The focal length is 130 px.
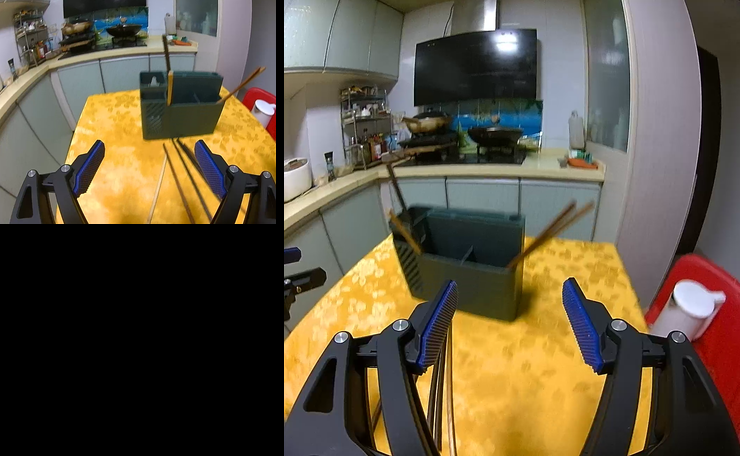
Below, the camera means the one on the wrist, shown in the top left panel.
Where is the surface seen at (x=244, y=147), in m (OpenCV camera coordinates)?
(0.306, 0.107, 0.278)

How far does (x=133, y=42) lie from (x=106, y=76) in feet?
1.39

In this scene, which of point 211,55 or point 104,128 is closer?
point 104,128

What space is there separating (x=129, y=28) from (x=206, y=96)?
88.3cm

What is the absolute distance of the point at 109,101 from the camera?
0.52 meters

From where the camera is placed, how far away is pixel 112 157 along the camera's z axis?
0.31 metres

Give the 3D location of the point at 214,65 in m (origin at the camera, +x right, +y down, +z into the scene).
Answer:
(0.499, -0.306, 0.710)

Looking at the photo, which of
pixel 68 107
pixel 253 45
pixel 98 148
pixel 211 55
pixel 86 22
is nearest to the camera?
pixel 98 148

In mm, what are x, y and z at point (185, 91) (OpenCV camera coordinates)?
(114, -50, 298)

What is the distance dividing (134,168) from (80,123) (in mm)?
249

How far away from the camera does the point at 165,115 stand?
0.29 meters

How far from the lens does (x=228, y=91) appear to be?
522 millimetres

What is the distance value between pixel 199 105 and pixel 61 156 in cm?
109.3

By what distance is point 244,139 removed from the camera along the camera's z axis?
29.9cm

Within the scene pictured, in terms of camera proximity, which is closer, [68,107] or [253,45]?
[68,107]

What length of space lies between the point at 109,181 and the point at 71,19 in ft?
5.03

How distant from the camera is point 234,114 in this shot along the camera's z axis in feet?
1.28

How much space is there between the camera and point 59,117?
101.1 centimetres

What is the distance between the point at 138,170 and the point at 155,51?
0.83 metres

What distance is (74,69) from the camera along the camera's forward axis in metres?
0.87

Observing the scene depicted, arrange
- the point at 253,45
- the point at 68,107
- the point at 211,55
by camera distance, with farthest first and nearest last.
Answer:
1. the point at 253,45
2. the point at 68,107
3. the point at 211,55

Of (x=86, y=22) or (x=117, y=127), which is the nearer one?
(x=117, y=127)

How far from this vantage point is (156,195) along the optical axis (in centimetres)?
22.4
